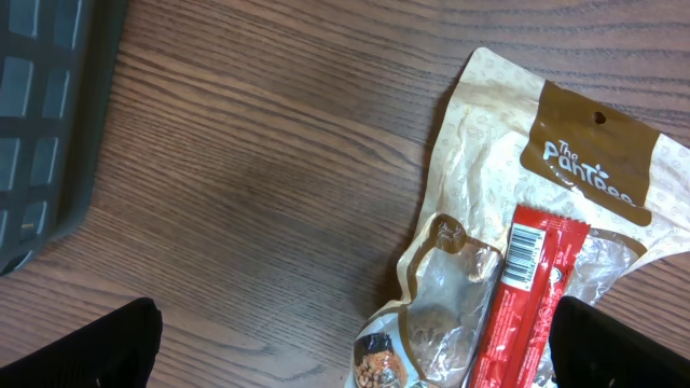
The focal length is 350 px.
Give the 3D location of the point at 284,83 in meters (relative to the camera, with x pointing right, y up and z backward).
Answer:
(-0.039, 0.070, -0.218)

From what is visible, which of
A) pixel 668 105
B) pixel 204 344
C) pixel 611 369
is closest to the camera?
pixel 611 369

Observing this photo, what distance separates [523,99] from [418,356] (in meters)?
0.158

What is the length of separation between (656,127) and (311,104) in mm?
202

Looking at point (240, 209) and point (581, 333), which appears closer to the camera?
point (581, 333)

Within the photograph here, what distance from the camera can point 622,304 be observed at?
21.4 cm

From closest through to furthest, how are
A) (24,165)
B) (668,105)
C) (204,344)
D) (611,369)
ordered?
(611,369) → (24,165) → (668,105) → (204,344)

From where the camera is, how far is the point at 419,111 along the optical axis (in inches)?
8.33

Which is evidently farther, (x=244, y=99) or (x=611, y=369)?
(x=244, y=99)

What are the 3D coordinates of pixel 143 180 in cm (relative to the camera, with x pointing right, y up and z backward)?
(-13.8, 1.0, -23.6)

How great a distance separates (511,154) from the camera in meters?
0.186

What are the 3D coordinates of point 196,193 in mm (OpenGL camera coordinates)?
(-100, 2, -233)

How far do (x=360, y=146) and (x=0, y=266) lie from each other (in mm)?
202

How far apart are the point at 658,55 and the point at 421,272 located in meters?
0.180

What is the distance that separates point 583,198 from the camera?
0.593ft

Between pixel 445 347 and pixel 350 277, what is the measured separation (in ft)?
0.231

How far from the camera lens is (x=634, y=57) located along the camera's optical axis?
0.195m

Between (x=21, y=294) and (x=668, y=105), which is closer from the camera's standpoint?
(x=668, y=105)

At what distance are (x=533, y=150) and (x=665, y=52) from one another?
0.320 feet

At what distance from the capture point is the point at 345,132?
218mm

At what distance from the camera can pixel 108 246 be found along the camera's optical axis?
0.806ft

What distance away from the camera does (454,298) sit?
0.202 meters

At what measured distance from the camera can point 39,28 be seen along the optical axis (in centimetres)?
15.8
